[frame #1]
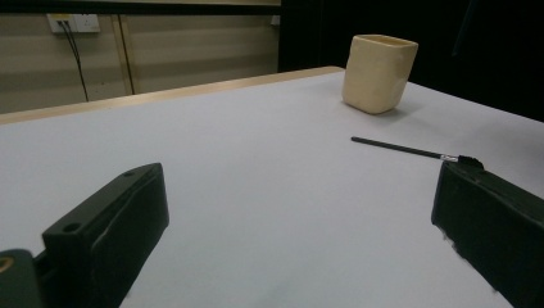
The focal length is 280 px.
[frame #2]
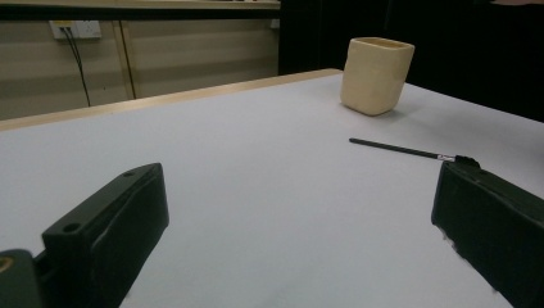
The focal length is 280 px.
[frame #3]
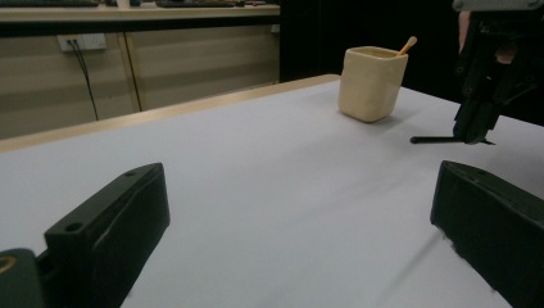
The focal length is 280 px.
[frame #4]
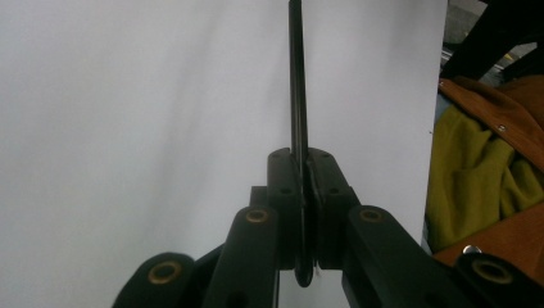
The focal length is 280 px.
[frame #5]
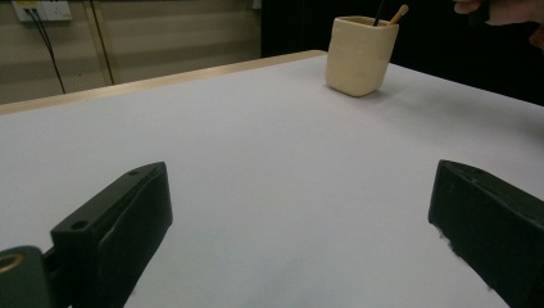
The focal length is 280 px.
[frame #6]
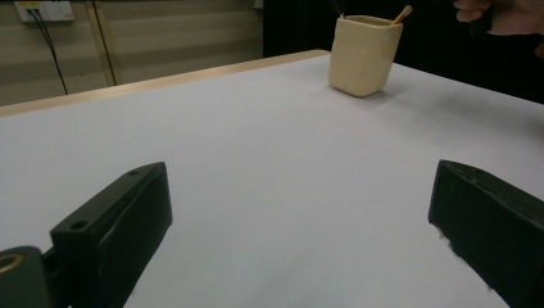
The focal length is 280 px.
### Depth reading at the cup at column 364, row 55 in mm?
415

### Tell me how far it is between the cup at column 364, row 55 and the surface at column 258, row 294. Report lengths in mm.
366

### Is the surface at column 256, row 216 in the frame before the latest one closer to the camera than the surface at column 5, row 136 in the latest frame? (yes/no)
yes

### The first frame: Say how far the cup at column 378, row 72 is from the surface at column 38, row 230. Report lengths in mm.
437

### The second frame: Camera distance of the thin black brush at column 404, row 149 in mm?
370

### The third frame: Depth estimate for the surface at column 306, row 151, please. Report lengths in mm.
392

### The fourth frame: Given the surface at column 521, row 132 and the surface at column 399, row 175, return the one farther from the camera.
surface at column 521, row 132

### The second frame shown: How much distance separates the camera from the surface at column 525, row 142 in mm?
418

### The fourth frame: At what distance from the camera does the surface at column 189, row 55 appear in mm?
201

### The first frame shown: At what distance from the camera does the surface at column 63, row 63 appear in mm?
1200

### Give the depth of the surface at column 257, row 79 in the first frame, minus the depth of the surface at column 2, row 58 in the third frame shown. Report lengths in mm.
-443

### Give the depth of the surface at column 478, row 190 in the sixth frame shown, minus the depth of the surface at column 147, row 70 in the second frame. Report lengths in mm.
-1382

